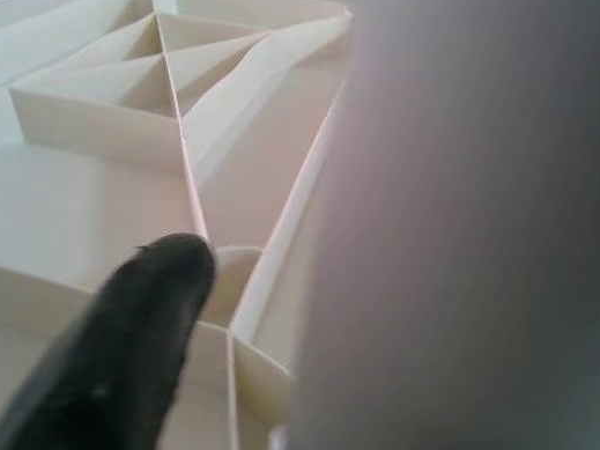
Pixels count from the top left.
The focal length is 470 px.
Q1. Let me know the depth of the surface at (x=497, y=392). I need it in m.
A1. 0.079

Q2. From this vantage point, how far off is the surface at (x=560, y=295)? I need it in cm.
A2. 7.5

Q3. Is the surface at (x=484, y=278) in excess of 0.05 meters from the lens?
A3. Yes.

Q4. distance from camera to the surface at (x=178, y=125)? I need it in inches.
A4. 7.0

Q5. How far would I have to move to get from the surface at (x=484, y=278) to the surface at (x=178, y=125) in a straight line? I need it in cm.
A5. 13.3

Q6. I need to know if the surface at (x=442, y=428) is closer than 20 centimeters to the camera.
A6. Yes.

